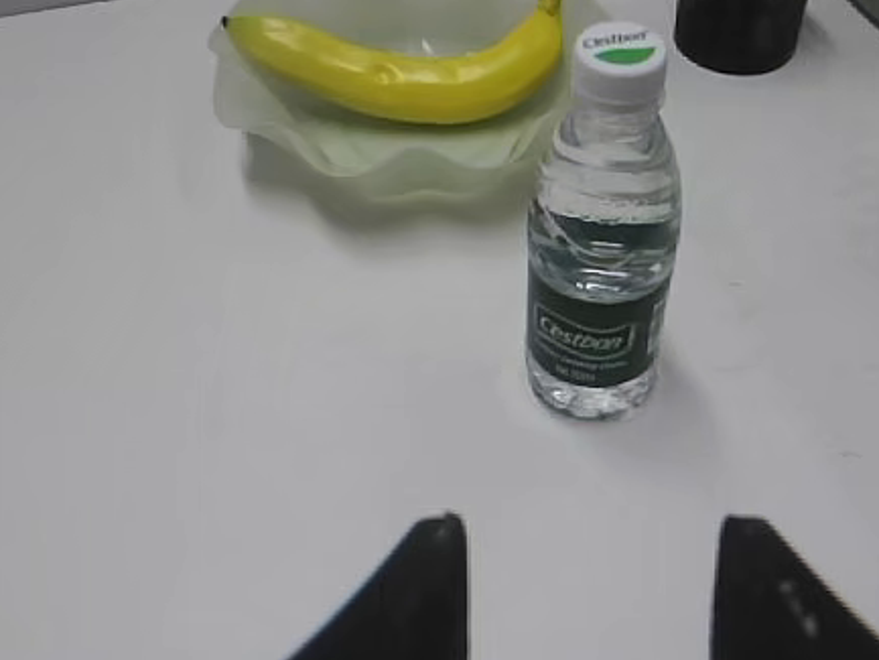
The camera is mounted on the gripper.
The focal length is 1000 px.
Suppose wrapping paper unrolled sideways across the frame reached the bottle cap seen at 618,53 first and the yellow banana second. Which edge, left or right, did it start at?

right

In the camera image, which way should you not move to go from the yellow banana toward the bottle cap seen at 618,53, right or left?

left

